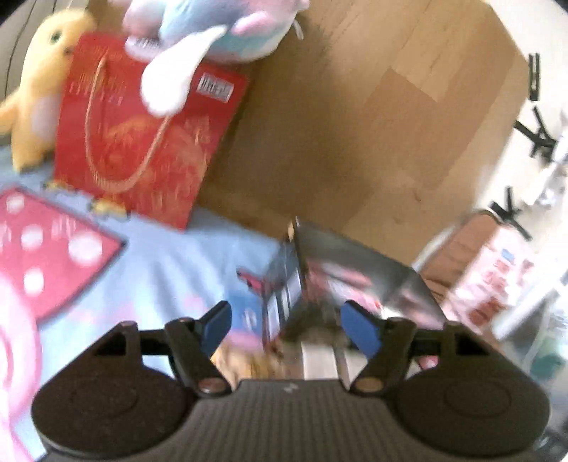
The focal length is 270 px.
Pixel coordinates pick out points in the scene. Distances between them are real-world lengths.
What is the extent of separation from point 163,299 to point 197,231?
119 millimetres

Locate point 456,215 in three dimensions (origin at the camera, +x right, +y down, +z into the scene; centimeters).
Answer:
(29.7, -5.2, 40.5)

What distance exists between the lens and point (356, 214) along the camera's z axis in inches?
16.34

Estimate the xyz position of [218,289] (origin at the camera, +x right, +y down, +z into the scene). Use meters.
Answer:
(-0.072, 0.045, 0.255)

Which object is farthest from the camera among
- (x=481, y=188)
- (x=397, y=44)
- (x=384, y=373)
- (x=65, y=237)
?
(x=481, y=188)

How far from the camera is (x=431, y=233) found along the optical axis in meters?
0.436

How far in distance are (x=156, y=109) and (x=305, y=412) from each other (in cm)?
22.8

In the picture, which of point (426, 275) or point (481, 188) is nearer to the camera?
point (481, 188)

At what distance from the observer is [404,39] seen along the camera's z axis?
249 mm

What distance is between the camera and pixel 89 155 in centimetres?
21.7

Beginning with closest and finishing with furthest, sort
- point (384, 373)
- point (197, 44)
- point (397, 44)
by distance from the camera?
1. point (384, 373)
2. point (197, 44)
3. point (397, 44)

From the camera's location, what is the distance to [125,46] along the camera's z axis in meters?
0.161

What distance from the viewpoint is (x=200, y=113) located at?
0.219 m

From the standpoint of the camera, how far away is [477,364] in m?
0.057

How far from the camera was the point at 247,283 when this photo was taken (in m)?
0.283

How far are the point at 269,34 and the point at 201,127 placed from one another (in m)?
0.112

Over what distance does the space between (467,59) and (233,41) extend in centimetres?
33.0

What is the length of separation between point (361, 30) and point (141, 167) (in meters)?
0.317

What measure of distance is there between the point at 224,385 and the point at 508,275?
1.772 ft

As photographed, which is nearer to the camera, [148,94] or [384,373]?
[384,373]

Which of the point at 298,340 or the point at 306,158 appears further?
the point at 306,158

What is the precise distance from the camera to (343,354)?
0.211 meters

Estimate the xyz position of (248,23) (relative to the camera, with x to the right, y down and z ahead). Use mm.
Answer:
(-34, -176, 155)
